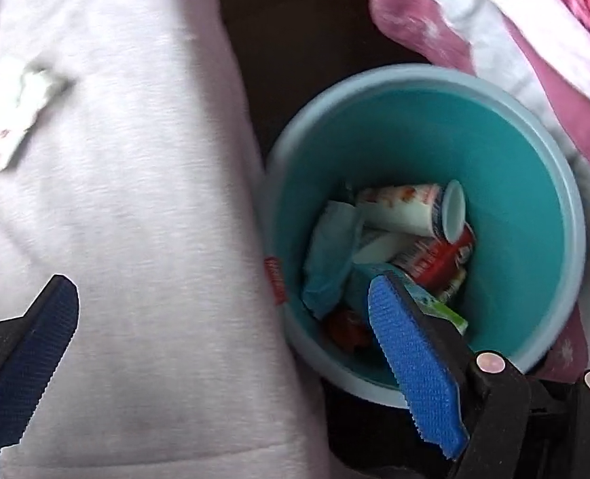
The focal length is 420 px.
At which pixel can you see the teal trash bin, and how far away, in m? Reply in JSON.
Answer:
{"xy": [536, 165], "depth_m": 0.275}

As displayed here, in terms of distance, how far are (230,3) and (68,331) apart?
101.9cm

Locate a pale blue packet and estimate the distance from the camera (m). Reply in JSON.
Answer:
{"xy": [330, 254], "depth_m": 0.389}

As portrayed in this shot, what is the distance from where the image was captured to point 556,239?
0.862 ft

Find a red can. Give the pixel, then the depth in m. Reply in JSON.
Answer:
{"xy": [434, 257], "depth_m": 0.401}

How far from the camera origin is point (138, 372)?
197mm

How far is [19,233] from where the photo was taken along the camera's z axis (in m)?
0.224

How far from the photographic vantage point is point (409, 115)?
12.53 inches

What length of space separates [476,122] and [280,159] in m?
0.163

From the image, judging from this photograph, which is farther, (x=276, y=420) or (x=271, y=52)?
(x=271, y=52)

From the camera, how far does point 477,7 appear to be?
38.0 centimetres

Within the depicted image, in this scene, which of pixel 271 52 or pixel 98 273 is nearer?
pixel 98 273

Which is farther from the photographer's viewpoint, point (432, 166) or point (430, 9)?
point (430, 9)

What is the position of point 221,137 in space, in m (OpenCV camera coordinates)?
(-0.041, -0.058, 0.230)

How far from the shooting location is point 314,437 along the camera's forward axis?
0.196 m

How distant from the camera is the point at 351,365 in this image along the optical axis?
0.270 metres

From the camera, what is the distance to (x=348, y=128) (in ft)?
1.043

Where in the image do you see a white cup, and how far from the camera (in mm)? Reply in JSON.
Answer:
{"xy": [414, 206], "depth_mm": 391}

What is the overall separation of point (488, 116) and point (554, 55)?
0.076 m

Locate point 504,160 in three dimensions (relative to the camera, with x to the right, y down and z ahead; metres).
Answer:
(0.174, -0.057, 0.309)

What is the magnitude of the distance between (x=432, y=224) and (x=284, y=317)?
19.4 cm
